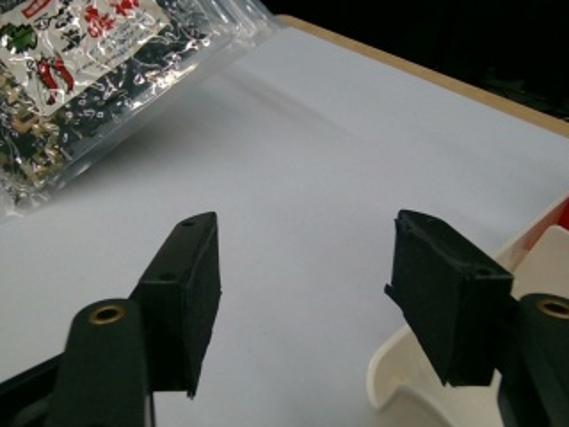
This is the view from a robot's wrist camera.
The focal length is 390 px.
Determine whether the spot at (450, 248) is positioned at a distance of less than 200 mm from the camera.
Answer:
Yes.
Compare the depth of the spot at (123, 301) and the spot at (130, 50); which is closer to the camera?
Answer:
The spot at (123, 301).
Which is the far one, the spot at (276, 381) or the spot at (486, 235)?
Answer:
The spot at (486, 235).
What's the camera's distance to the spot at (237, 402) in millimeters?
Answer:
189 mm.
